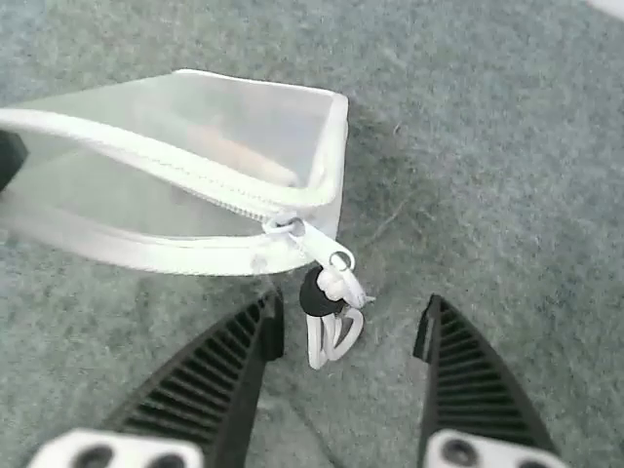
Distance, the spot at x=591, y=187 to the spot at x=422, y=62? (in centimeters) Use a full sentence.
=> The direct distance between the spot at x=591, y=187 and the spot at x=422, y=62 works out to 18.3 centimetres.
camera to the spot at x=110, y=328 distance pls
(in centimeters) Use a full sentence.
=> The camera depth at the spot at x=110, y=328 is 30.6 centimetres.
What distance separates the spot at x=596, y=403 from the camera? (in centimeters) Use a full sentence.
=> From the lens, the spot at x=596, y=403 is about 30.8 centimetres away.
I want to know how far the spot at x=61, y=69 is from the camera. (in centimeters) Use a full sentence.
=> The picture puts the spot at x=61, y=69 at a depth of 38.9 centimetres.
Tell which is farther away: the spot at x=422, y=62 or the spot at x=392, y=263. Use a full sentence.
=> Between the spot at x=422, y=62 and the spot at x=392, y=263, the more distant from the lens is the spot at x=422, y=62.
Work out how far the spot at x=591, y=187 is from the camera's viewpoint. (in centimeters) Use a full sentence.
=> The distance between the camera and the spot at x=591, y=187 comes out to 37.5 centimetres.
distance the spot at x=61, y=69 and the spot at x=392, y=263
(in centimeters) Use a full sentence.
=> The real-world distance between the spot at x=61, y=69 and the spot at x=392, y=263 is approximately 33.4 centimetres.
